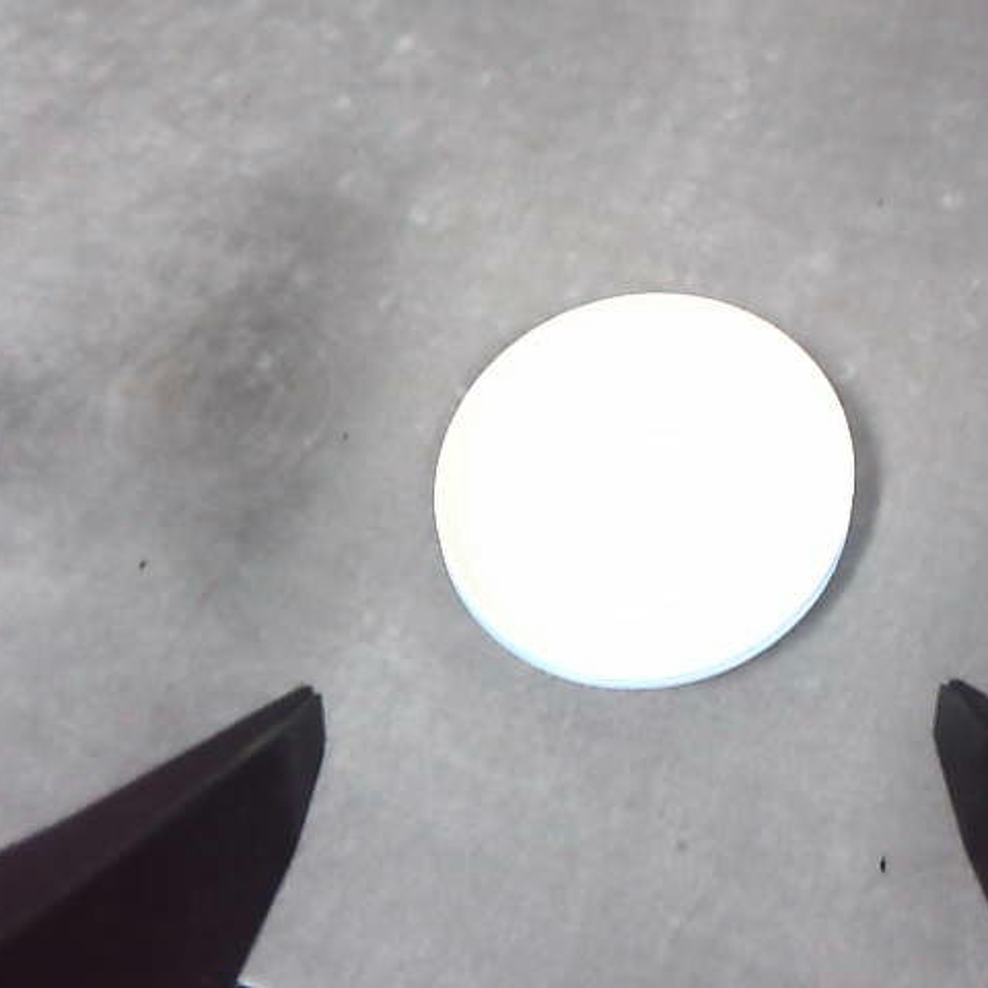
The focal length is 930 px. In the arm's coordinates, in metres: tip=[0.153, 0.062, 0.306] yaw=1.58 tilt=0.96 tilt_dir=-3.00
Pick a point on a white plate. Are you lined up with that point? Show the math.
White plate: pixel (647, 472)
Going straight down, the gripper lands at: (757, 971)
Error right in the image ≈ -0.039 m
Error up in the image ≈ 0.226 m
Image right, in the arm's axes = (cos(yaw), sin(yaw)) = (cos(1.58), sin(1.58)) = (-0.009, 1.000)
Image up, in the arm's axes = (-sin(yaw), cos(yaw)) = (-1.000, -0.009)
Move = error right * image right + error up * image up = -0.039 * (-0.009, 1.000) + 0.226 * (-1.000, -0.009) = (-0.226, -0.041) m
New position = tip + move = (0.153, 0.062) + (-0.226, -0.041) = (-0.073, 0.021) m
Distance to move = sqrt((-0.226)^2 + (-0.041)^2) = 0.230 m
Lined up (within 0.02 m)? 0.230 >= 0.02, so no
